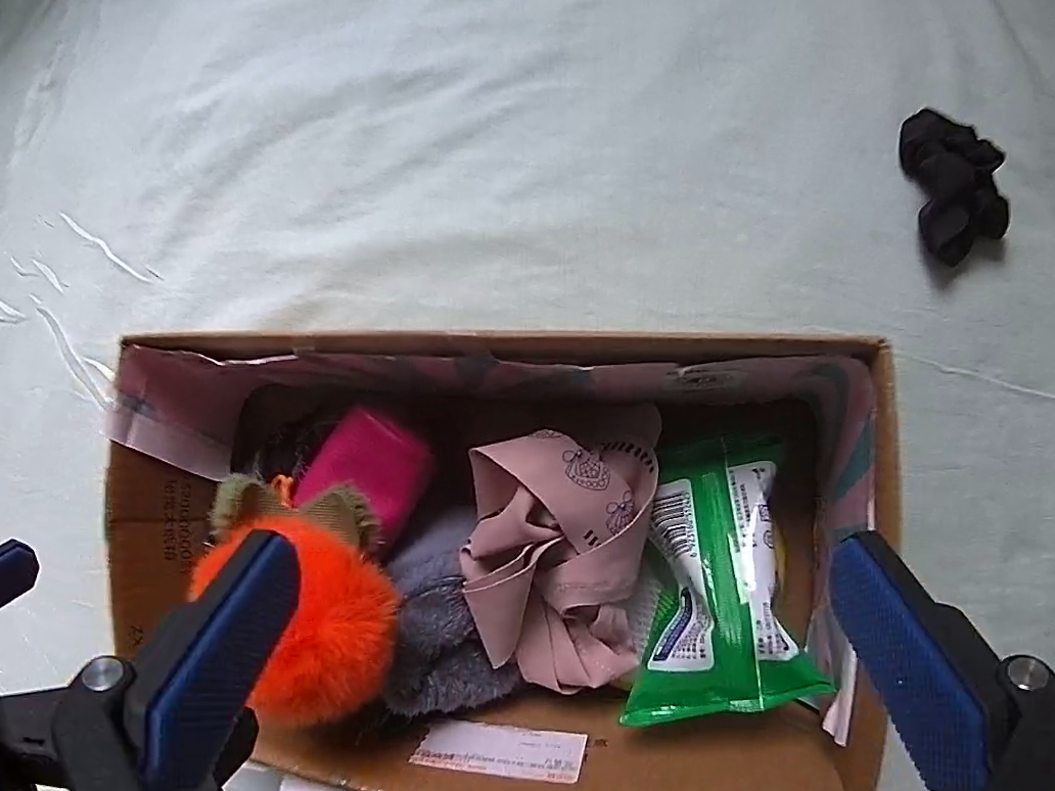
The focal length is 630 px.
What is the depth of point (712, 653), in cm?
19.5
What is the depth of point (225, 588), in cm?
9.0
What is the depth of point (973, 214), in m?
0.252
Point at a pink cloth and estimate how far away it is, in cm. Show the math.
Position in the image: (551, 554)
Edges: (471, 535), (641, 552)
Size in the image = √((641 − 471)² + (552 − 535)²) = 171 px
True size ≈ 6.4 cm
Depth = focal length × true size / size in the image = 630 × 6.4 / 171 = 23.6 cm
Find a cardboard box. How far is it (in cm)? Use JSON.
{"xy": [739, 776], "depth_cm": 18.6}
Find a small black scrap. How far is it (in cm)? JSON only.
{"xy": [944, 152], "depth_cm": 25.6}
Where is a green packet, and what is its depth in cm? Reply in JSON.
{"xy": [716, 651], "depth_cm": 19.5}
